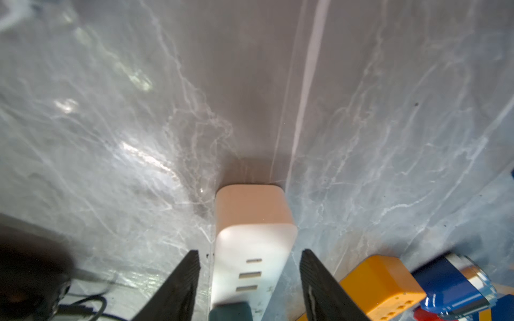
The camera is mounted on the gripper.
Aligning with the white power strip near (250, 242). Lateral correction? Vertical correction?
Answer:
left by 0.1 cm, up by 1.9 cm
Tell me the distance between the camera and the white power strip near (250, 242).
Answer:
roughly 8.2 cm
